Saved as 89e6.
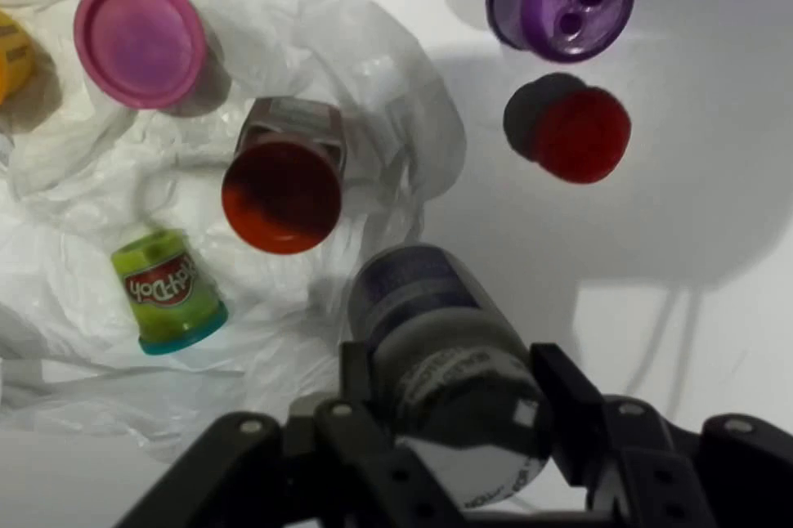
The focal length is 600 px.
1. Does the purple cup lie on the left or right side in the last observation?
Left.
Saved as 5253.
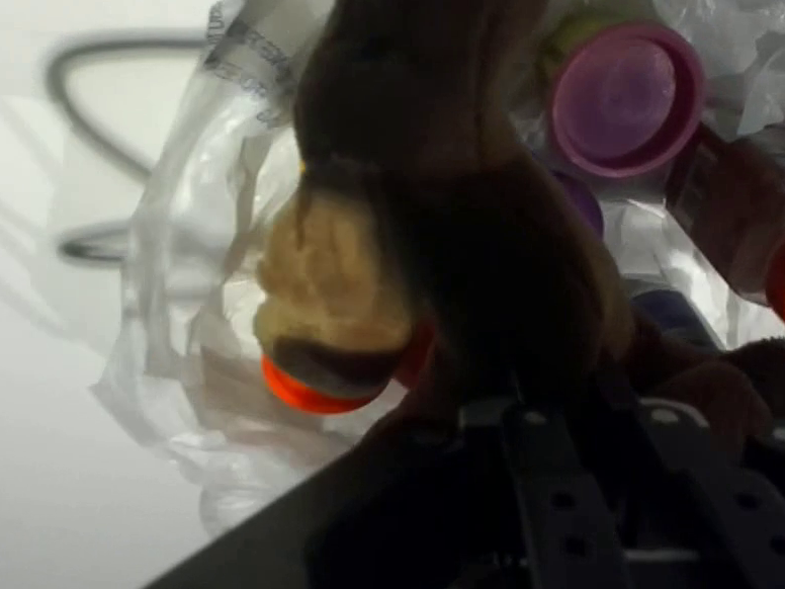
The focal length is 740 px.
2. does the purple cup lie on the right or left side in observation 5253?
Right.
